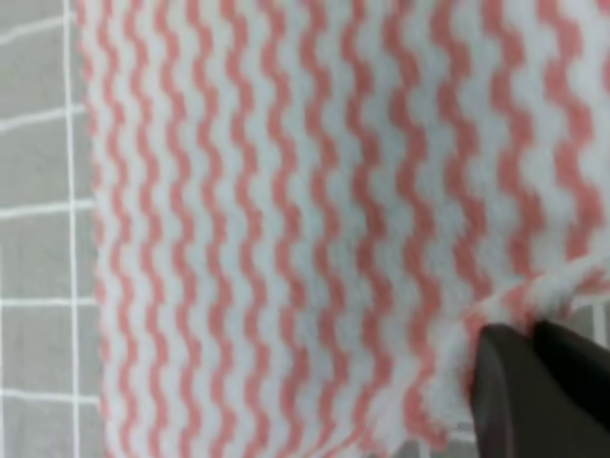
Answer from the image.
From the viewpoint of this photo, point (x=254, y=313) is 20 centimeters away.
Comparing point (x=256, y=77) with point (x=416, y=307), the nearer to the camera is point (x=416, y=307).
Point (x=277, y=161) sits 19 centimeters from the camera.
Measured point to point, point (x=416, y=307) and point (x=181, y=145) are 10 centimeters apart.
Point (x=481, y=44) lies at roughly 17 centimeters from the camera.
